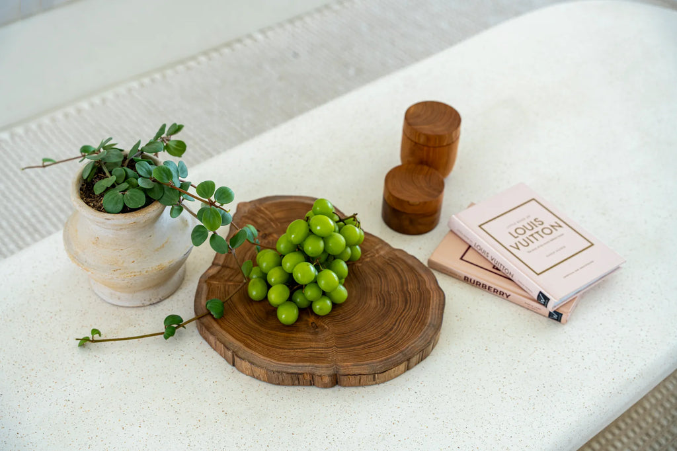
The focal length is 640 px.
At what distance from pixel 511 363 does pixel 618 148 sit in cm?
51

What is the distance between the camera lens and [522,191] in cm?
97

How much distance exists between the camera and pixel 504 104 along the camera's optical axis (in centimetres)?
121

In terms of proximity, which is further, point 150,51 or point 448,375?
point 150,51

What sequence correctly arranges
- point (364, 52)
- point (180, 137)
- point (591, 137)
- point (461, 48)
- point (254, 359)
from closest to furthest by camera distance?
point (254, 359), point (591, 137), point (461, 48), point (180, 137), point (364, 52)

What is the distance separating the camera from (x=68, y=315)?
853 millimetres

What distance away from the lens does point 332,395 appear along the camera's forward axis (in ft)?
2.51

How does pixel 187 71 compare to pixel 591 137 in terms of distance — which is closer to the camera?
pixel 591 137

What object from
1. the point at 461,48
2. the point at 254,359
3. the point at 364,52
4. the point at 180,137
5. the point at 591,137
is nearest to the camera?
the point at 254,359

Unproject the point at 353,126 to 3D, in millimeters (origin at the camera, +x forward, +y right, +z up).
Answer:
(1156, 27, 178)

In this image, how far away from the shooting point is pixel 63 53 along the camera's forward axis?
1.62 meters

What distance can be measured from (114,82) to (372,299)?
1.25 meters

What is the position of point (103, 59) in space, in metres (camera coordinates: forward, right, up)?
(1.71, -0.63, 0.44)

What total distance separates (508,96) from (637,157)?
26 centimetres

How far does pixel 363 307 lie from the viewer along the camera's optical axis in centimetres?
83

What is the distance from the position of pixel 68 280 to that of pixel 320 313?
369 millimetres

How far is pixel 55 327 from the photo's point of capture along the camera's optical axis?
84 centimetres

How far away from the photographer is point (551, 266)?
0.86 m

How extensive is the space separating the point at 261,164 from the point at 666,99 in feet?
2.55

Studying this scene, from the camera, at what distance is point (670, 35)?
1364mm

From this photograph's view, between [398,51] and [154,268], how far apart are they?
55.4 inches

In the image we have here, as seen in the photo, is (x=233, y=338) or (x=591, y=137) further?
(x=591, y=137)

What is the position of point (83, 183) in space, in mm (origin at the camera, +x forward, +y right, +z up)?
(775, -307, 51)
